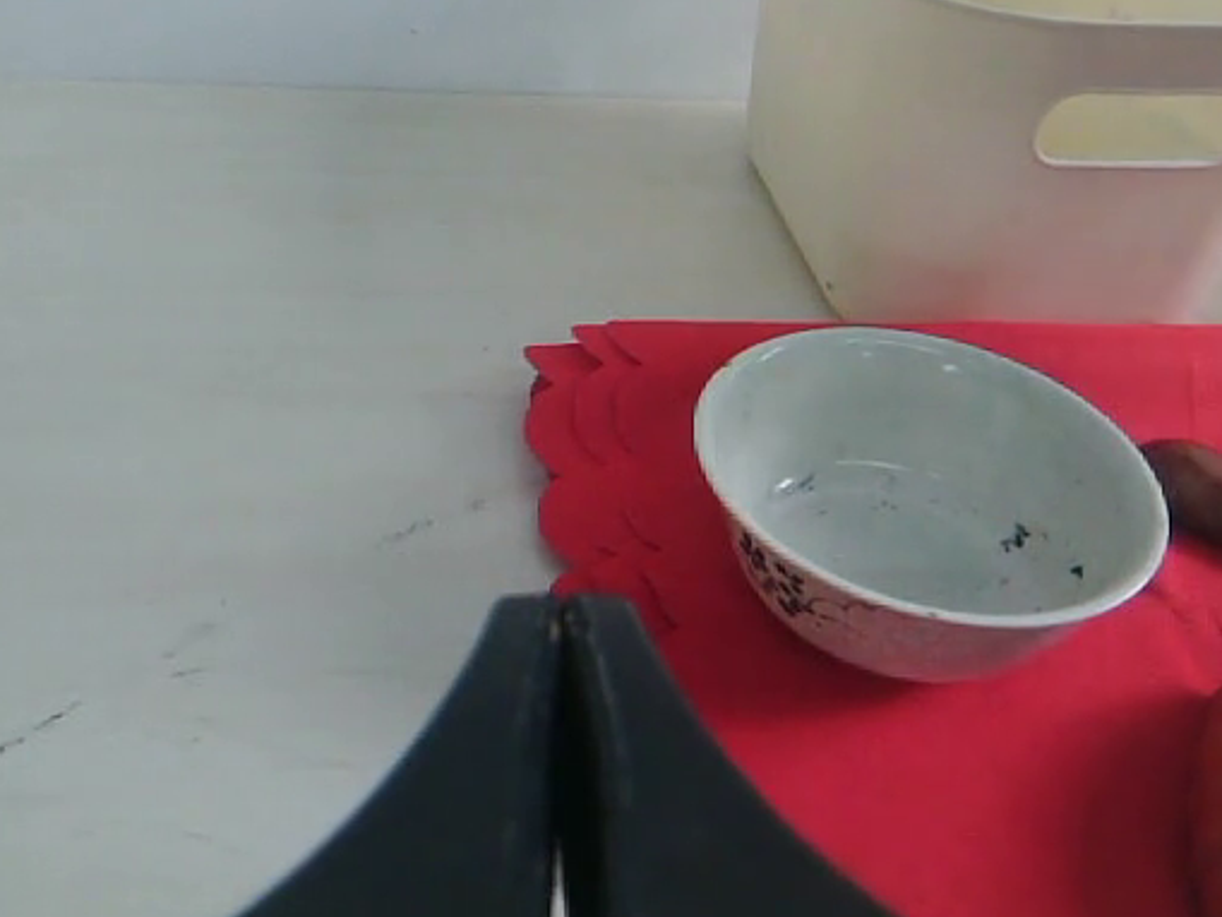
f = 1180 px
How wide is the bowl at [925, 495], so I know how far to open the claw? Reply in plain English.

The bowl at [925, 495] is approximately 11.2 centimetres in width.

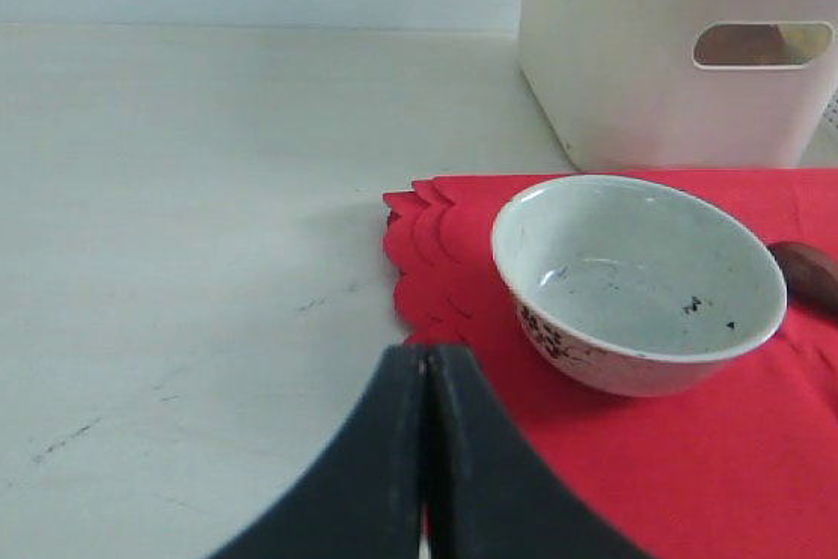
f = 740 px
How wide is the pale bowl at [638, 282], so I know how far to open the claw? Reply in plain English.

The pale bowl at [638, 282] is approximately 11.0 centimetres in width.

